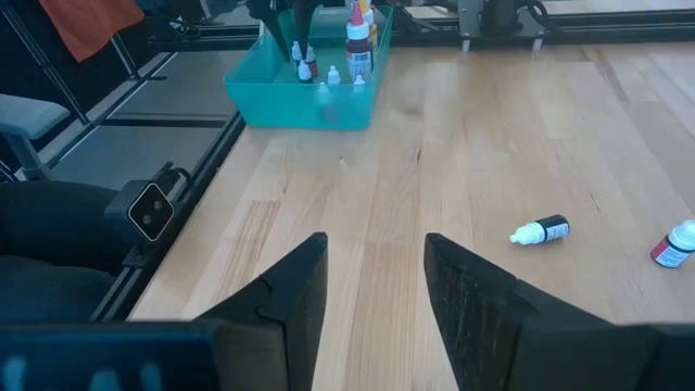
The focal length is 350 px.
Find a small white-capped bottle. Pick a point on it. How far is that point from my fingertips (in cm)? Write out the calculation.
Where the fingertips would meet: pixel (380, 253), depth ~ 10.9 cm
Small white-capped bottle: pixel (548, 228), depth ~ 29.3 cm
Ahead = object depth - fingertip depth = 29.3 - 10.9 = 18.4 cm
Right of the fingertips ~ 15.9 cm
Down from the fingertips ~ 1.1 cm
Total distance = sqrt(ahead**2 + right**2 + down**2) = sqrt(18.4**2 + 15.9**2 + 1.1**2) = 24.3 cm
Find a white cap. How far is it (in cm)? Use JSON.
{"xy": [333, 76], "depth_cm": 46.4}
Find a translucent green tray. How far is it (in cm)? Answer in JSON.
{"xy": [278, 102], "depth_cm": 43.0}
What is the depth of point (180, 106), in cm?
217.6
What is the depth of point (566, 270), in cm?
28.2
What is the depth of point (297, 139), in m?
0.44
